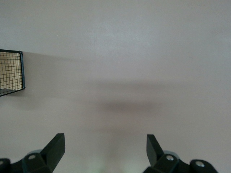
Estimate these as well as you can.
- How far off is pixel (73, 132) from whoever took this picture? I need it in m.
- approx. 0.625 m
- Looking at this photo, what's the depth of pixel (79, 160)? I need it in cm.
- approx. 65.5 cm
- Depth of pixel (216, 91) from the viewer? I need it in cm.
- approx. 55.6 cm
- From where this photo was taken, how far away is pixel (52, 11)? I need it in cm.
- approx. 52.4 cm
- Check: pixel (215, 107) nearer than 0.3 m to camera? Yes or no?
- no
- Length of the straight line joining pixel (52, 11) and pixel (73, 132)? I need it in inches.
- approx. 19.8 in
